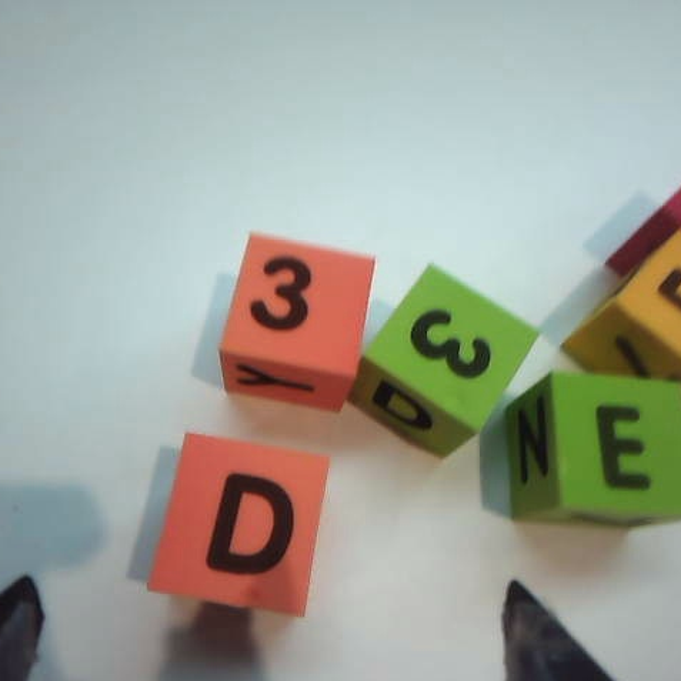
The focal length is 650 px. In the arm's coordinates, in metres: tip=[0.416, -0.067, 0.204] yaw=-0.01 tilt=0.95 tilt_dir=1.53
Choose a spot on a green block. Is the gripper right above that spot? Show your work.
Green block: pixel (441, 360)
Spot straight below the gripper: (285, 634)
Offset right in the picture: about 0.053 m
Offset up in the picture: about 0.092 m
Picture right, in the arm's axes = (cos(yaw), sin(yaw)) = (cos(-0.01), sin(-0.01)) = (1.000, -0.010)
Picture up, in the arm's axes = (-sin(yaw), cos(yaw)) = (0.010, 1.000)
Move = offset right * picture right + offset up * picture up = 0.053 * (1.000, -0.010) + 0.092 * (0.010, 1.000) = (0.054, 0.091) m
Target = tip + move = (0.416, -0.067) + (0.054, 0.091) = (0.470, 0.024) m
Distance to move = sqrt(0.054^2 + 0.091^2) = 0.106 m
Lined up (within 0.02 m)? 0.106 >= 0.02, so no
